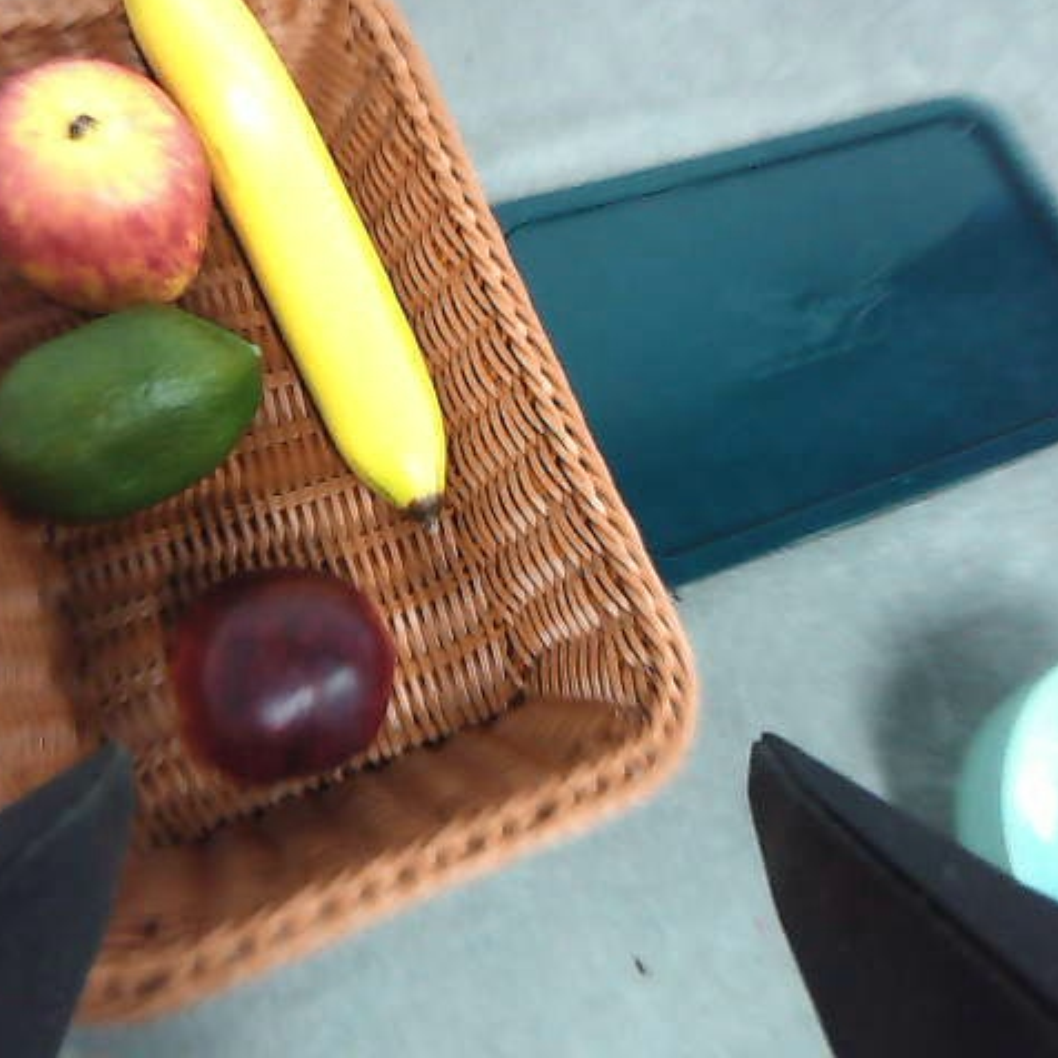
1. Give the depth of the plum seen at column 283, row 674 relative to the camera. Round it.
10 in
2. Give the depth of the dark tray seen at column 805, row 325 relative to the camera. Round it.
16 in
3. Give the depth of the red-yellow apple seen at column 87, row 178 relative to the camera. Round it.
11 in
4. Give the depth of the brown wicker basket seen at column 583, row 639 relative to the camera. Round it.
12 in
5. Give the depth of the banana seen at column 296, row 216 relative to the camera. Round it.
13 in
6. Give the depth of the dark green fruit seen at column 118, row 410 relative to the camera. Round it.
11 in
